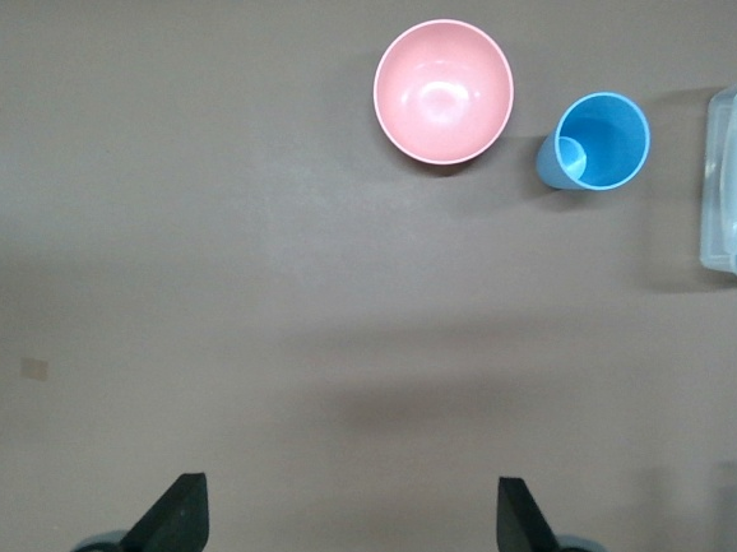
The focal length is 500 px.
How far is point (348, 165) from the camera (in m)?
0.534
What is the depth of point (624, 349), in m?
0.557
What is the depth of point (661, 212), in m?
0.540
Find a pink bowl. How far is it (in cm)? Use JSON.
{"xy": [444, 82], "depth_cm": 50.8}
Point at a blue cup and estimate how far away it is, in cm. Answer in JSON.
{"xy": [597, 147], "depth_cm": 50.3}
